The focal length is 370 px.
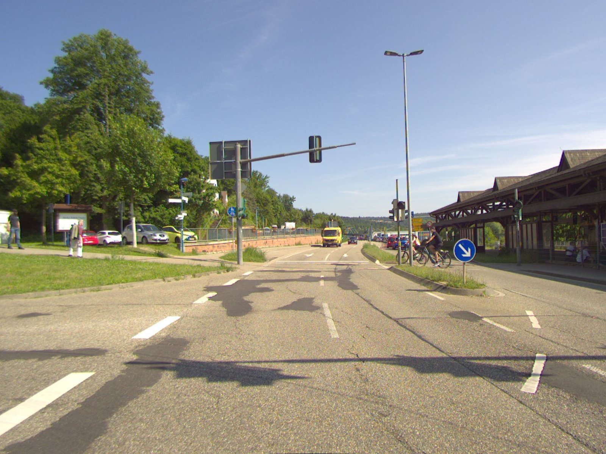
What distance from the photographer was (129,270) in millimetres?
13161

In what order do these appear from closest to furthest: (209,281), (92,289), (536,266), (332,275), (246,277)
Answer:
(92,289) < (209,281) < (246,277) < (332,275) < (536,266)

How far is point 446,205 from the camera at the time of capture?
39968mm

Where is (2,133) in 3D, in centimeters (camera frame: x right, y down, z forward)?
(-3430, -1028, 4414)

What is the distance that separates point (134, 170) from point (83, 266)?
10240mm

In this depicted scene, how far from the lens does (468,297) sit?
29.1ft

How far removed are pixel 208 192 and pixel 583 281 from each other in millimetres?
27405

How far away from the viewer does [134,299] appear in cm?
888

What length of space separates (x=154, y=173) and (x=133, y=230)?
363 cm

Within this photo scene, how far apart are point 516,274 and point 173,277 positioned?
12568 millimetres

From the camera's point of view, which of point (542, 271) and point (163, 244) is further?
point (163, 244)

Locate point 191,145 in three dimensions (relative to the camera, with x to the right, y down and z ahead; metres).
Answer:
(-14.69, -10.41, 49.96)

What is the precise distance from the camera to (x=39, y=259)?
47.3ft

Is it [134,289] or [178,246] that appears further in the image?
[178,246]

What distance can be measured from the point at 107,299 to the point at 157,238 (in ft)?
62.6

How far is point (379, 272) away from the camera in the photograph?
47.7 ft

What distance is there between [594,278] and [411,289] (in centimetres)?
678

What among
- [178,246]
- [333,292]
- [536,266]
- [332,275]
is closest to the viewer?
[333,292]

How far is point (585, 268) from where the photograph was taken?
15807 millimetres

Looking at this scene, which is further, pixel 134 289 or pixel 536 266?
pixel 536 266

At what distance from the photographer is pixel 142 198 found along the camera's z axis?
4470 cm

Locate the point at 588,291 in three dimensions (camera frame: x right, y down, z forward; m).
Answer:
(7.64, 1.65, 9.69)

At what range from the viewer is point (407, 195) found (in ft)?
54.2
